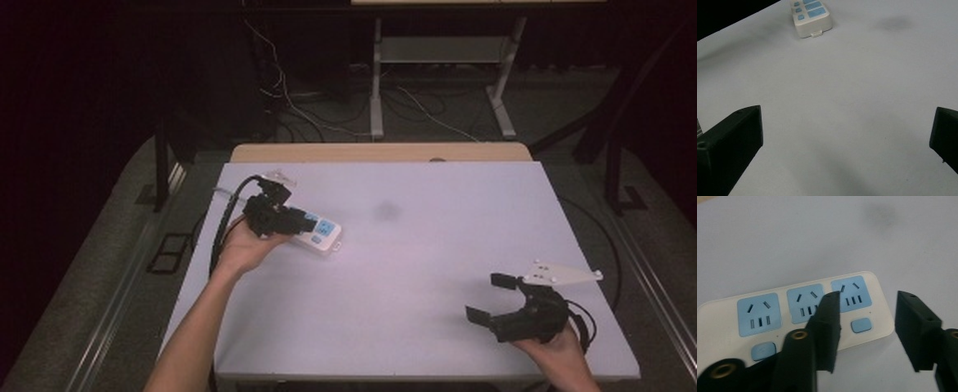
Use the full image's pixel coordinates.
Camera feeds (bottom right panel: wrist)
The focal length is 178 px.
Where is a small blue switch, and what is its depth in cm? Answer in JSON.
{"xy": [862, 325], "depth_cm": 16.2}
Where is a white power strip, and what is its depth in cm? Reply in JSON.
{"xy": [790, 315], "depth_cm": 15.6}
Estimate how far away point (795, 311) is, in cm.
15.8
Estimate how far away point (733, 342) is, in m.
0.142
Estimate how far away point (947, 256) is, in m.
0.253
